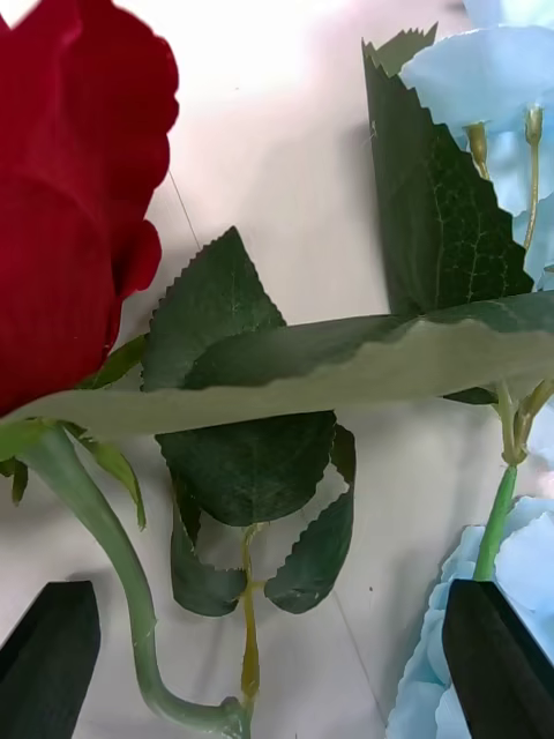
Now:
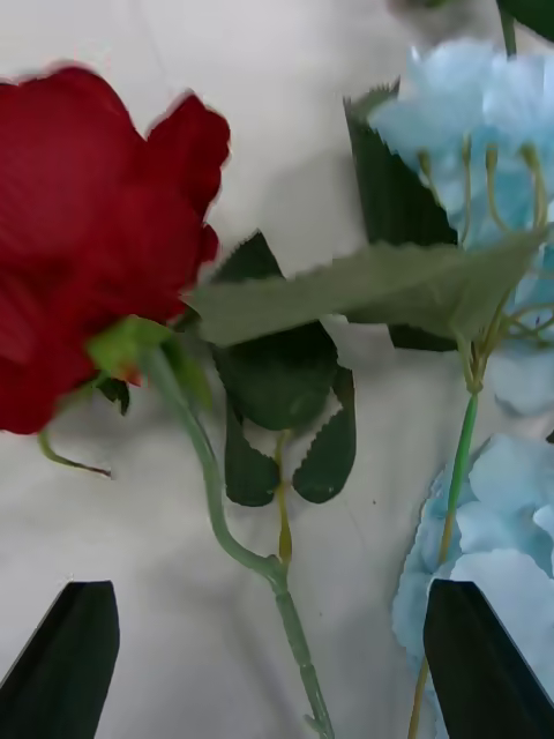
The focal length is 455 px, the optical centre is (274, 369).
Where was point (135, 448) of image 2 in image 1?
[42, 539]
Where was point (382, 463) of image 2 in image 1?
[384, 538]
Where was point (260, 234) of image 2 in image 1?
[233, 232]
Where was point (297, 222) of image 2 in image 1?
[287, 217]
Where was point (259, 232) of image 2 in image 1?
[232, 229]
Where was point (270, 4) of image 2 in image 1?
out of view
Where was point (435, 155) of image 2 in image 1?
[491, 133]
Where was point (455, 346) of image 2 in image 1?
[494, 401]
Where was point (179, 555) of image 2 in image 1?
[104, 682]
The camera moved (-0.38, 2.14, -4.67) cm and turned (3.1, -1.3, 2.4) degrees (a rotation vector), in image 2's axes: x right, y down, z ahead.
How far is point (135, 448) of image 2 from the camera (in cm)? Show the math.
In image 1: (42, 539)
Lens distortion: small
Corrected for the turn = (42, 539) rotated by (-3.1, 1.3, -2.4) degrees = (58, 575)
Shift in y = 575 - 448 = 127 px
Pixels from centre = 575 - 369 = 206 px
Depth = (focal length * move down - pixels from centre * move ahead) / shift = (455 * 2.14 - 206 * (-4.67)) / 127 = (973.7 - (-962.02)) / 127 = 1935.72 / 127 = 15.2 cm
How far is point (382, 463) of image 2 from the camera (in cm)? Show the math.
In image 1: (384, 538)
Lens distortion: small
Corrected for the turn = (384, 538) rotated by (-3.1, 1.3, -2.4) degrees = (405, 563)
Shift in y = 563 - 463 = 100 px
Pixels from centre = 563 - 369 = 194 px
Depth = (focal length * move down - pixels from centre * move ahead) / shift = (455 * 2.14 - 194 * (-4.67)) / 100 = (973.7 - (-905.98)) / 100 = 1879.68 / 100 = 18.8 cm
